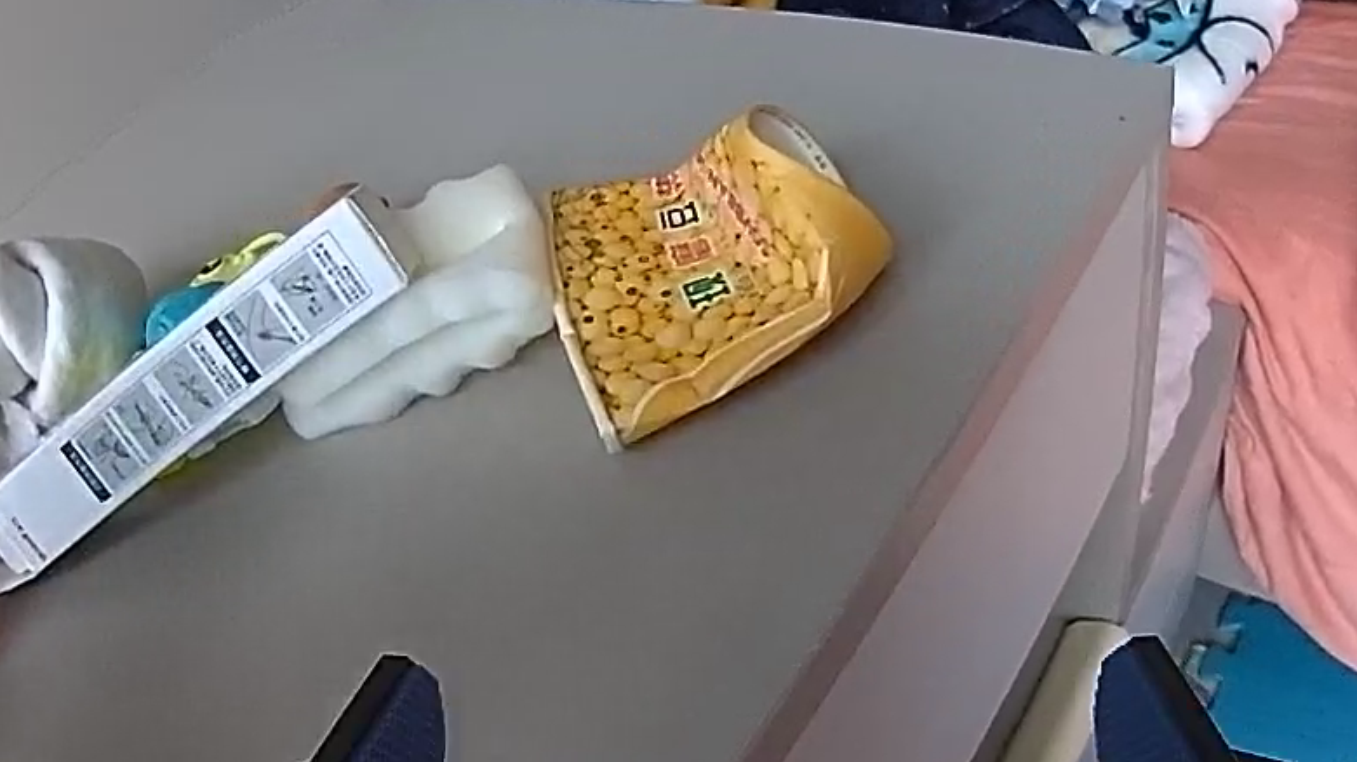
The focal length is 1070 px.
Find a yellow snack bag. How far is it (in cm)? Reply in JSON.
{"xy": [705, 268], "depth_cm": 27.0}
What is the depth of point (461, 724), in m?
0.202
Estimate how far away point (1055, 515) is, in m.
0.344
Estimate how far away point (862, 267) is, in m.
0.250
